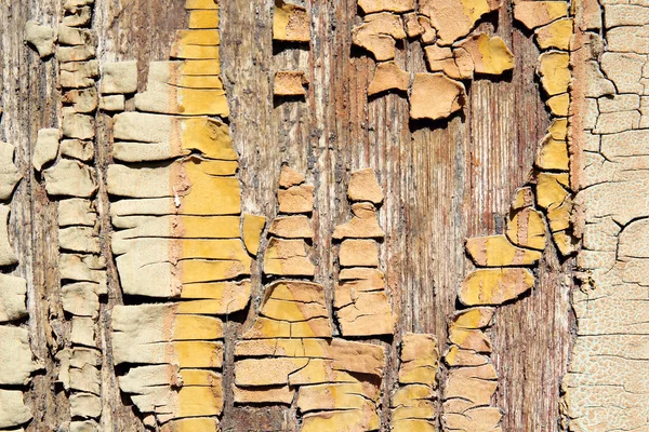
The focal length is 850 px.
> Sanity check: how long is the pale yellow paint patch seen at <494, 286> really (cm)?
about 2.4 cm
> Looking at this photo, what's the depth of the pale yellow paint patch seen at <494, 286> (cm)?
about 26.3 cm
